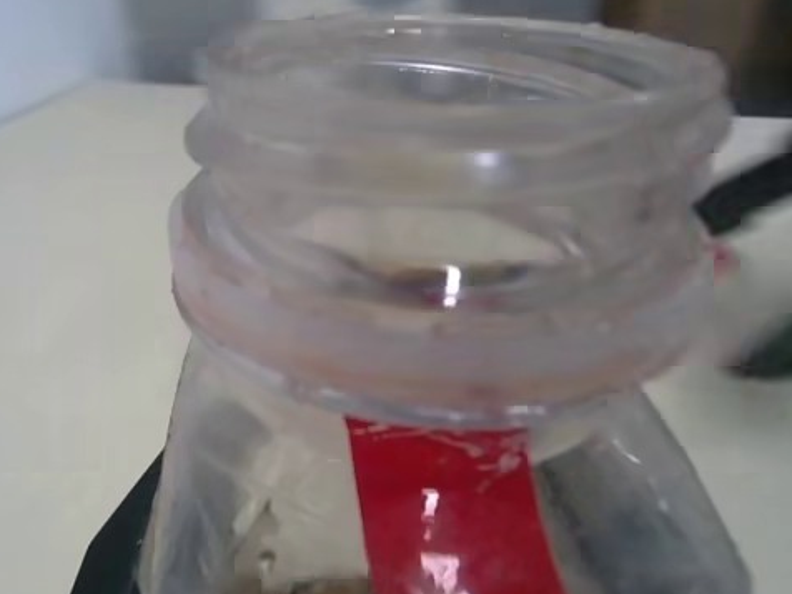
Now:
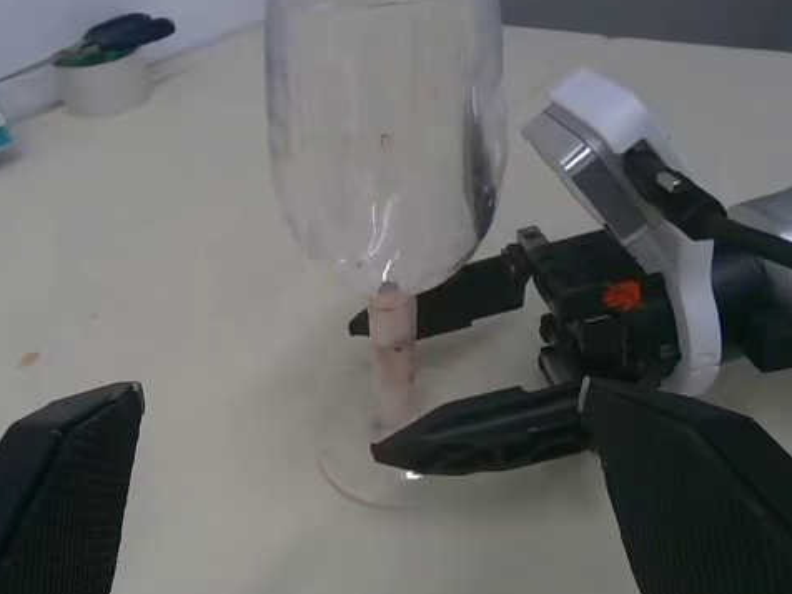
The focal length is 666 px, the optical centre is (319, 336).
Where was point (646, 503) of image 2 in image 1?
on the gripper
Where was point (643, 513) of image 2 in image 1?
on the gripper
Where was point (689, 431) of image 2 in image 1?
on the gripper
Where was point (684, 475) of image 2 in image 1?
on the gripper
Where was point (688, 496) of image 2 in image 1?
on the gripper
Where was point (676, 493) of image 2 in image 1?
on the gripper
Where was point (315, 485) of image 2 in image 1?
out of view
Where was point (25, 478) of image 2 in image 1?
on the gripper
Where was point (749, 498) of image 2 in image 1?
on the gripper
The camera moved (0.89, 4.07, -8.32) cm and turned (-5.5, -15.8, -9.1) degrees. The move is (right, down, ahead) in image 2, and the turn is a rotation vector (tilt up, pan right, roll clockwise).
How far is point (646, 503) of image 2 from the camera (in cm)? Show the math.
In image 1: it moves with the camera, so can't triangulate
Depth by eye ~ 8.5 cm
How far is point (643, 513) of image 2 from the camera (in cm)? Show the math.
In image 1: it moves with the camera, so can't triangulate
Depth by eye ~ 8.6 cm
